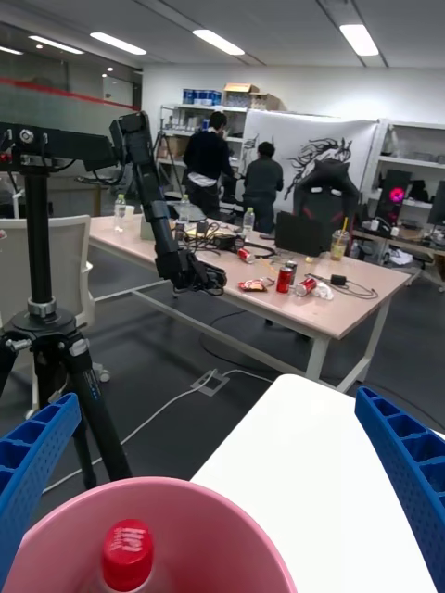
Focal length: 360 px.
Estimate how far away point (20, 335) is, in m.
0.587
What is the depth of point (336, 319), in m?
1.329
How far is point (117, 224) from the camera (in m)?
2.212
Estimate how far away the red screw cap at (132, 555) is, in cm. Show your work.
Physical size: about 3.1 cm
Opposite edges: (101, 555), (153, 555)
Size in the image = 153 - 101 = 52 px
Distance from the camera = focal length * physical size / size in the image = 360 * 3.1 / 52 = 21.5 cm
